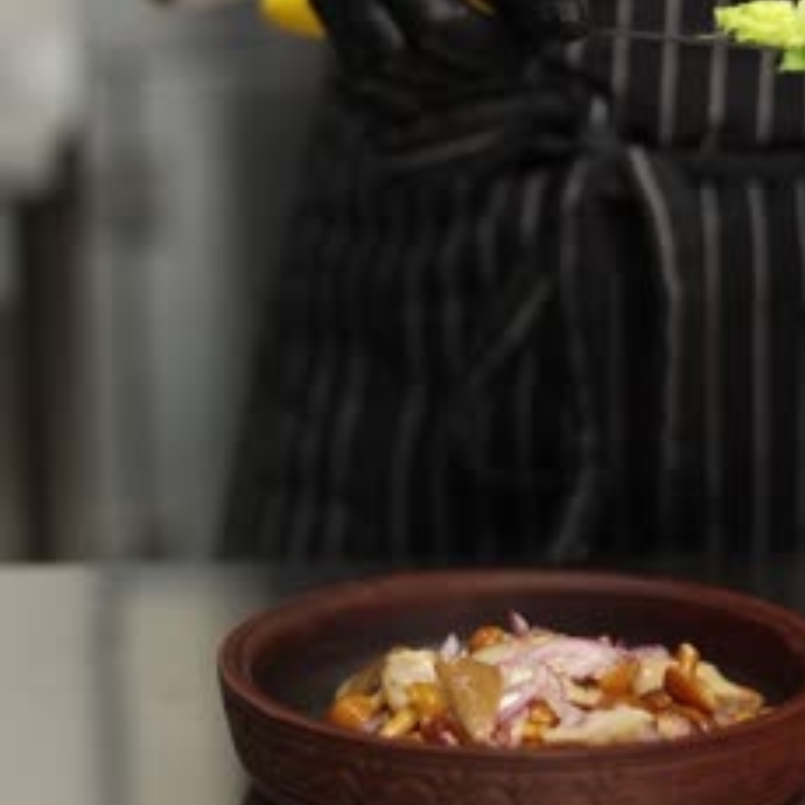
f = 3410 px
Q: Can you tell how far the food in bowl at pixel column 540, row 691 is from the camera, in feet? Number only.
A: 3.7
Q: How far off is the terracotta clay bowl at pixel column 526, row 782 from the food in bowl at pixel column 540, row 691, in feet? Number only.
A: 0.2
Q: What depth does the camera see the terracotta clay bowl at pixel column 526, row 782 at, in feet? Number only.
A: 3.6
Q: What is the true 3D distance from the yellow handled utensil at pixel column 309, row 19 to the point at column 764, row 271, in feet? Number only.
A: 0.7
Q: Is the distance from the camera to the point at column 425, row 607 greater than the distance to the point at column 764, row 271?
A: nope
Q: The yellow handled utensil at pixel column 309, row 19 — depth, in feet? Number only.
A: 4.8
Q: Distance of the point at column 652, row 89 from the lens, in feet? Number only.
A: 4.9
